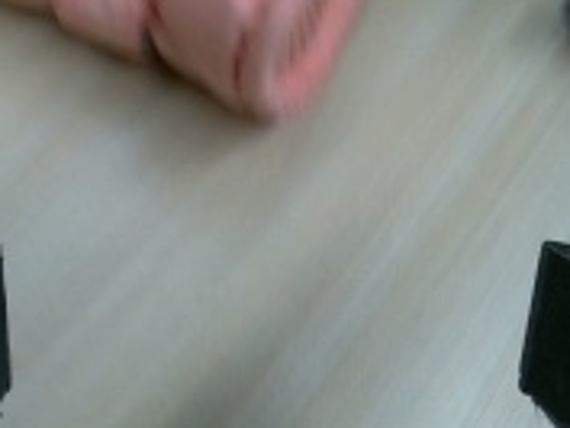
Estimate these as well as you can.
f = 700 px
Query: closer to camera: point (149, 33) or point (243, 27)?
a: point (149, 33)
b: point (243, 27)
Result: b: point (243, 27)
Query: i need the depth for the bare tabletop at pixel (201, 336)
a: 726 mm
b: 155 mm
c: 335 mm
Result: b: 155 mm
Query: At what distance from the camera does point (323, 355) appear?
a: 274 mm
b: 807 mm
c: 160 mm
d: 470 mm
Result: c: 160 mm
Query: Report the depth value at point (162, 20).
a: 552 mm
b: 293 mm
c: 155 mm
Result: c: 155 mm
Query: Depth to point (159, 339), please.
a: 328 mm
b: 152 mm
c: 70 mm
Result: b: 152 mm
